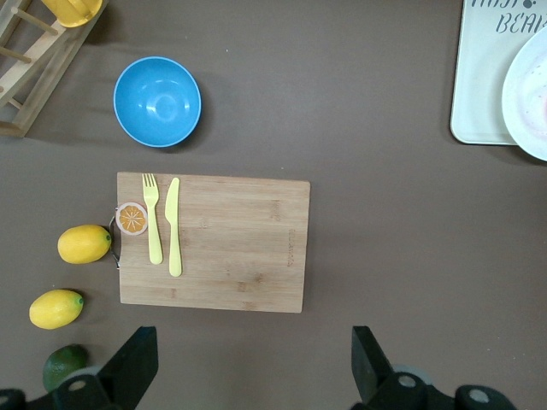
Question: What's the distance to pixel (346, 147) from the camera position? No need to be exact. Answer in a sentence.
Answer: That's 565 mm.

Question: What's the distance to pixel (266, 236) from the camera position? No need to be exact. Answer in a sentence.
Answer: That's 576 mm.

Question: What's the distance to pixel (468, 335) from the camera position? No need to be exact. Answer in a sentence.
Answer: That's 614 mm.

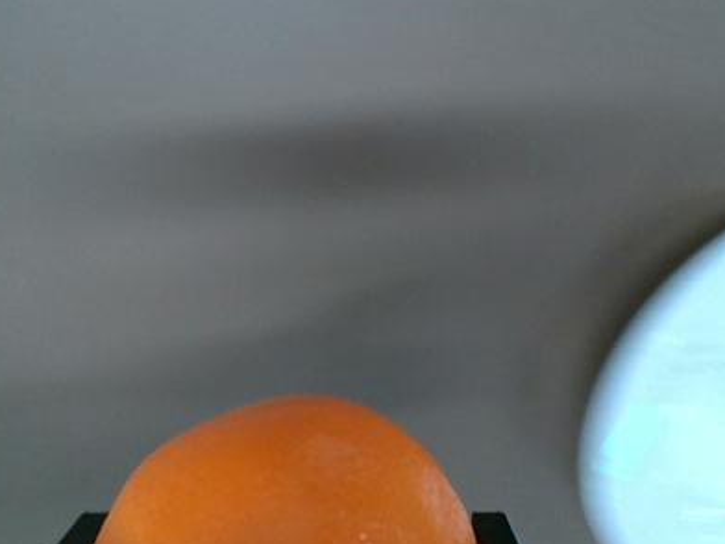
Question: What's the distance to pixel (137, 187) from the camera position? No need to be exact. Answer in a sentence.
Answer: That's 276 mm.

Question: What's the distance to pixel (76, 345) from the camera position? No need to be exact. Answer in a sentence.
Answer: That's 296 mm.

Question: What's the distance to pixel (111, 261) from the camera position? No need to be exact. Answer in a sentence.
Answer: That's 285 mm.

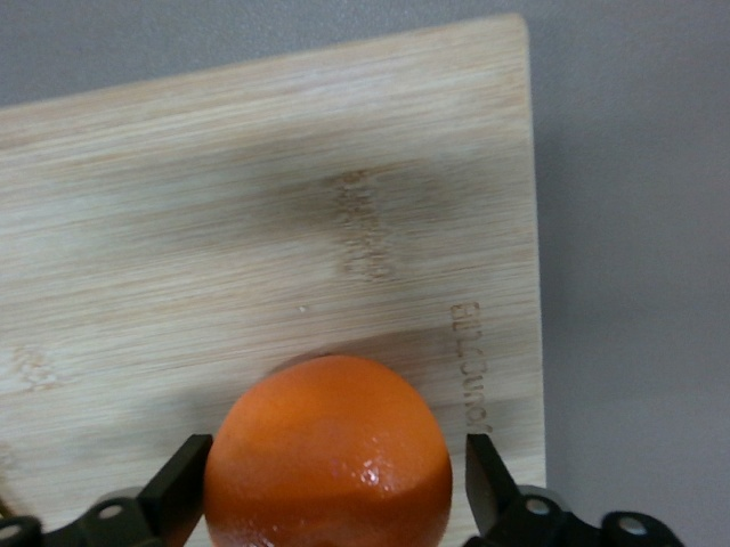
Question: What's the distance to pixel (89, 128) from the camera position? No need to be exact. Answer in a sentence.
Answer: That's 127 mm.

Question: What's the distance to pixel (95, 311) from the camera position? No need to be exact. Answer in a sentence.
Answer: That's 147 mm.

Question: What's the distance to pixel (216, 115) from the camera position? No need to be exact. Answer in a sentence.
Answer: That's 127 mm.

